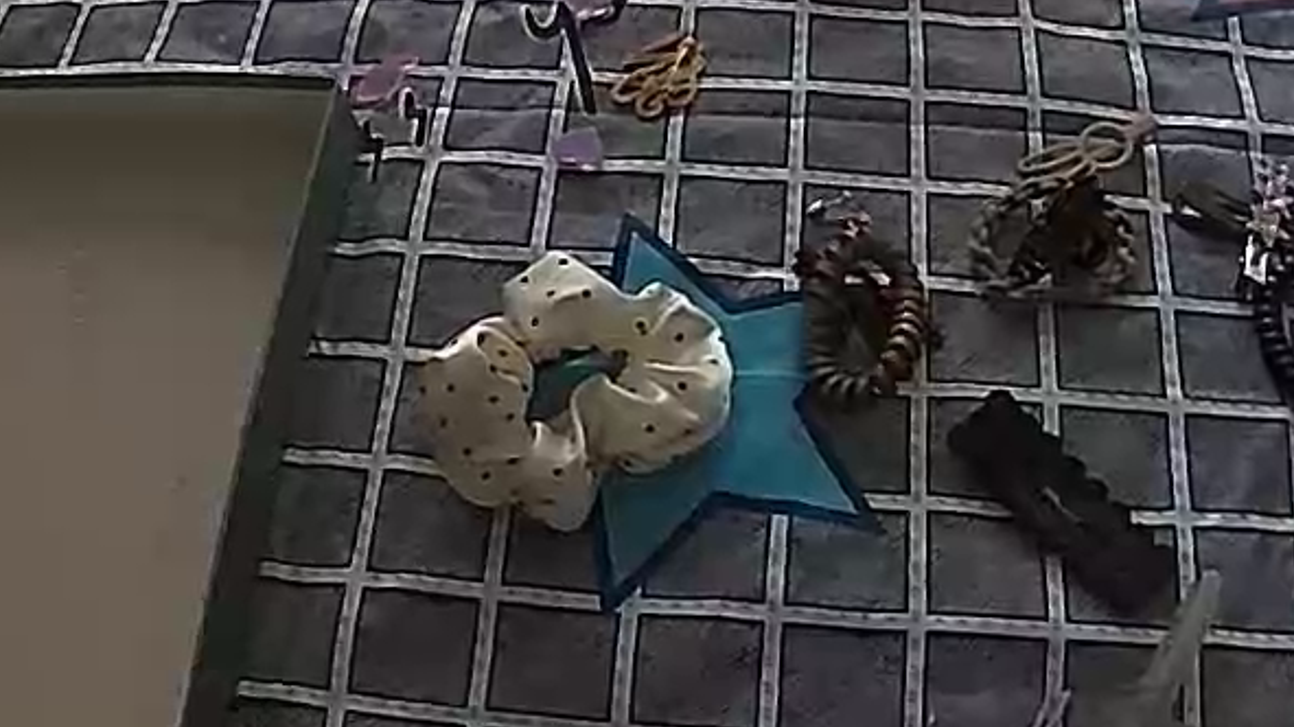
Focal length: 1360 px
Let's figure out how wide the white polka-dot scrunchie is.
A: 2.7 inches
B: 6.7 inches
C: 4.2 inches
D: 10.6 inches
A

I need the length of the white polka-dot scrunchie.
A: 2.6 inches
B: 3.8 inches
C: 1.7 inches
B

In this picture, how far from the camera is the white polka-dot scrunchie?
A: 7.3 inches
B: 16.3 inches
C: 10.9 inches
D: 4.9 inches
B

